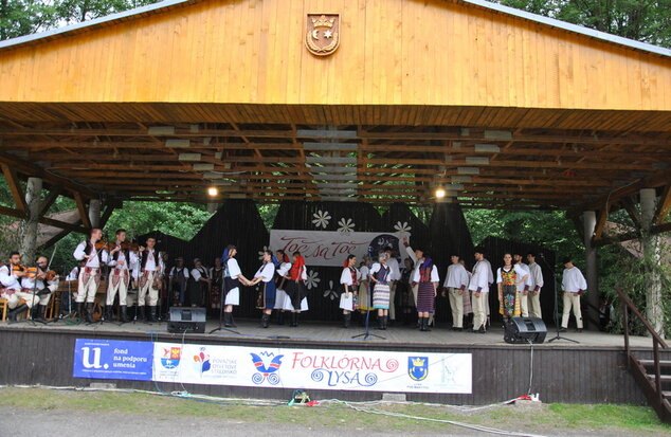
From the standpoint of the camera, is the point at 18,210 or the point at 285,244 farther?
the point at 285,244

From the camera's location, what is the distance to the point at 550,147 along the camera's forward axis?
9.69 meters

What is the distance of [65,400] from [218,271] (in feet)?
20.3

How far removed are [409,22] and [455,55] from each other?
2.53 feet

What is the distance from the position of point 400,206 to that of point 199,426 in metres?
9.14

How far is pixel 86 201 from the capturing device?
1409 cm

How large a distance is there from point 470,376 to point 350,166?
16.8 feet

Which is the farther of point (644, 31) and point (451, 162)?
point (644, 31)

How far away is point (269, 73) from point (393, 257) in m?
6.26

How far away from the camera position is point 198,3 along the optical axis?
23.4ft

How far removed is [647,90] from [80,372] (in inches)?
349

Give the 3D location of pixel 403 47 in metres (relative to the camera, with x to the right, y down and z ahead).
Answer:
(0.91, -2.28, 6.97)

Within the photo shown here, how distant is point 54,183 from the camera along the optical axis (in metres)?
12.1

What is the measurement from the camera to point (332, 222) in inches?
558

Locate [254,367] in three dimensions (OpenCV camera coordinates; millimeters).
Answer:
(-1183, 2180, 7645)

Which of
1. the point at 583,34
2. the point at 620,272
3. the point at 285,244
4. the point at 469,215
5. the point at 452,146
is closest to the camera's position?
the point at 583,34

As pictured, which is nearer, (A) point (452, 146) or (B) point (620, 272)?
(A) point (452, 146)

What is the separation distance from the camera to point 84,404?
22.9 feet

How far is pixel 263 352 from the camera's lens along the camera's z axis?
766 centimetres

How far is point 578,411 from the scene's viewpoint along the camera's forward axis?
23.9 ft

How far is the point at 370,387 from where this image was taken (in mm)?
7516

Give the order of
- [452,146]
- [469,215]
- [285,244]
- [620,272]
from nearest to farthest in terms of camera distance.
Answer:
1. [452,146]
2. [620,272]
3. [285,244]
4. [469,215]

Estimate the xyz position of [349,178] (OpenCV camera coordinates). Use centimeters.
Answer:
(32, -89, 1159)
